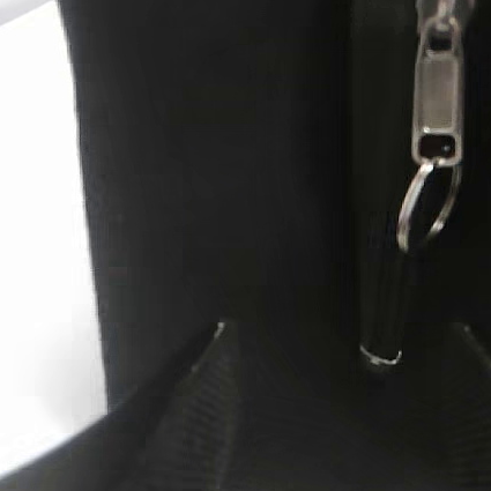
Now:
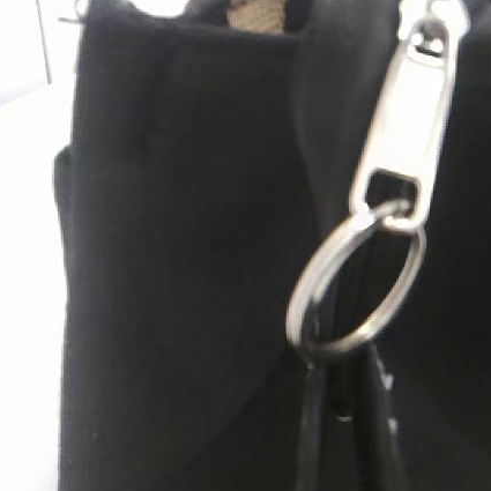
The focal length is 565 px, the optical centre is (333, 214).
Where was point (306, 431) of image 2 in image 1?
on the gripper
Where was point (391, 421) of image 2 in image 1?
on the gripper
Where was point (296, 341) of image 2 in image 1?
moved
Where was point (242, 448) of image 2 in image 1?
on the gripper
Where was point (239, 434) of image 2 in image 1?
on the gripper
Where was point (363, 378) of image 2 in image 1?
on the gripper
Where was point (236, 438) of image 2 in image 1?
on the gripper
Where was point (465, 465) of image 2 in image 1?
on the gripper
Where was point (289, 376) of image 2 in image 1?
on the gripper
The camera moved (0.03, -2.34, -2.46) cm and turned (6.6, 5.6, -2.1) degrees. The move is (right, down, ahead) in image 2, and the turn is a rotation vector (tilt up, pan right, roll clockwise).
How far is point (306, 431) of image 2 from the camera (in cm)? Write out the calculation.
In image 1: it moves with the camera, so can't triangulate
Depth by eye ~ 7.7 cm
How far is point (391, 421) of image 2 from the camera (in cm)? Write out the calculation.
In image 1: it moves with the camera, so can't triangulate
Depth by eye ~ 8.0 cm
